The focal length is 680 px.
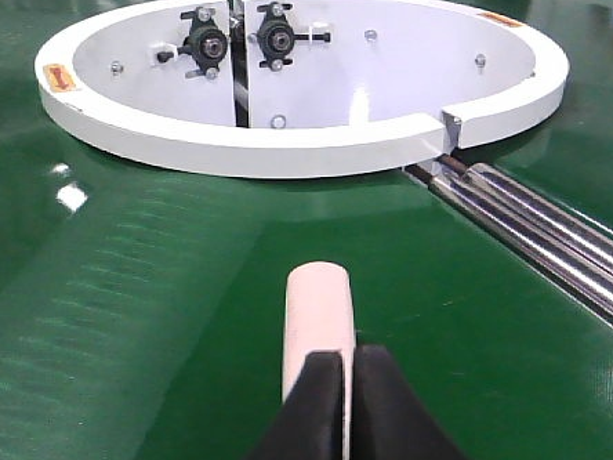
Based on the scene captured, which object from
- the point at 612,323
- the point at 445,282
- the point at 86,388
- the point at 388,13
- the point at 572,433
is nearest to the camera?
the point at 572,433

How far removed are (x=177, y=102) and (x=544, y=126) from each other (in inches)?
21.37

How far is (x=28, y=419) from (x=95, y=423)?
38mm

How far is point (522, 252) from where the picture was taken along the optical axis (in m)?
0.540

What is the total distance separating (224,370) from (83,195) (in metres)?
0.259

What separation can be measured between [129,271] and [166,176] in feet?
0.477

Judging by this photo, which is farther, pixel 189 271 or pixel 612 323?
pixel 189 271

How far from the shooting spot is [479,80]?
3.287 ft

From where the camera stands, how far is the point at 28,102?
0.782 meters

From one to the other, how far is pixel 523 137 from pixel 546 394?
395 mm

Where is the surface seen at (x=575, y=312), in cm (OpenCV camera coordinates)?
(18.6, 5.8, 46.7)

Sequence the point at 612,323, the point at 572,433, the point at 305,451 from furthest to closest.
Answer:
1. the point at 612,323
2. the point at 572,433
3. the point at 305,451

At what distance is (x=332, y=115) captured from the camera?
1.158 m

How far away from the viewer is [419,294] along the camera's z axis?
19.22 inches

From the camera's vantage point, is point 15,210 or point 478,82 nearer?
point 15,210

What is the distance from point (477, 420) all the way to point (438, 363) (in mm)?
49

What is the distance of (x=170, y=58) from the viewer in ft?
3.324

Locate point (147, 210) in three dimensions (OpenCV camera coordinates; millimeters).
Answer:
(-133, -16, 582)

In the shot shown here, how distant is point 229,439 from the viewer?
37.7 centimetres

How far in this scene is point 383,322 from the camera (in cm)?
46.2

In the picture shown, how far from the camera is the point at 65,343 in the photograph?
0.445 metres

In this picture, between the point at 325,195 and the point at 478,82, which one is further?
the point at 478,82

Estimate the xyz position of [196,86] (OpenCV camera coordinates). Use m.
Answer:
(-0.168, -0.221, 1.063)
